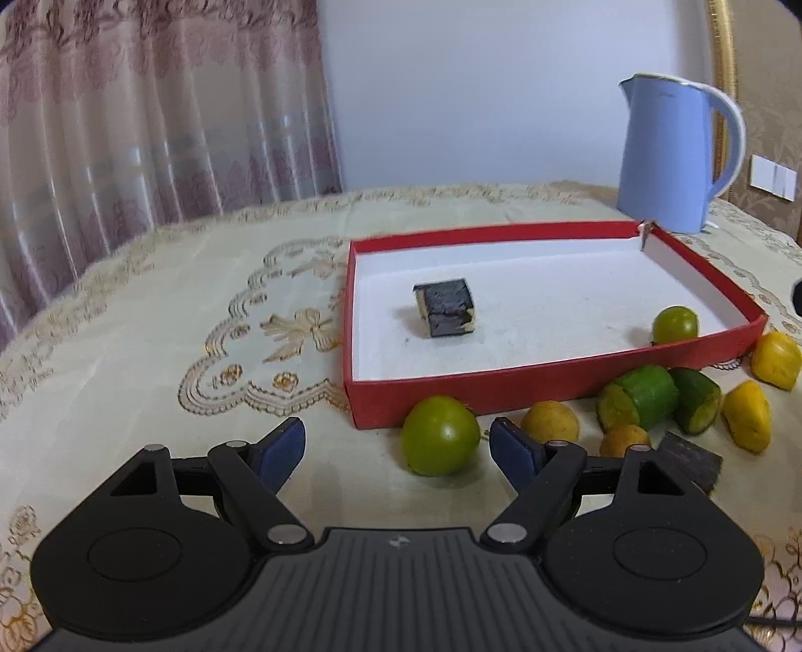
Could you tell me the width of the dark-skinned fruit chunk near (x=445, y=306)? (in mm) Approximately 34 millimetres.
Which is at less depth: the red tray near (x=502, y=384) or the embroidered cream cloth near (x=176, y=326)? The red tray.
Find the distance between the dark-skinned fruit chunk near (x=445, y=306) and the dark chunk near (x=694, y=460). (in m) Approximately 0.163 metres.
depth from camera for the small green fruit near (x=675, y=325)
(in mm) Approximately 192 millimetres.
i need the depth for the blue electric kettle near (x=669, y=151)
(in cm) Approximately 36.6 centimetres.
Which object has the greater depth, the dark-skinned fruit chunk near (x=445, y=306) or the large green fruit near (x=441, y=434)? The dark-skinned fruit chunk.
